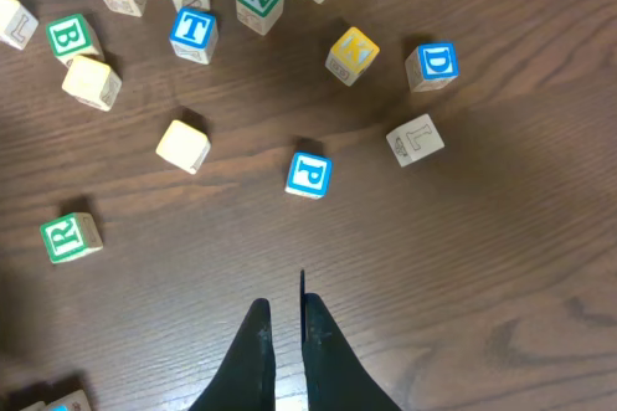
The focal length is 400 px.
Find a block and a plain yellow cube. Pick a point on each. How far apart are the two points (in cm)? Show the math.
Block: at (1, 18), depth ≈ 31.7 cm
Plain yellow cube: at (184, 148), depth ≈ 31.3 cm
Difference across the image ≈ 18.0 cm
Depth difference = 31.7 - 31.3 = 0.4 cm
Distance = sqrt(difference across the image^2 + depth difference^2) = sqrt(18.0^2 + 0.4^2) = 18.0 cm
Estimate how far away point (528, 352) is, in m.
0.338
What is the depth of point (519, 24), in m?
0.380
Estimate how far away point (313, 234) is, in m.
0.341
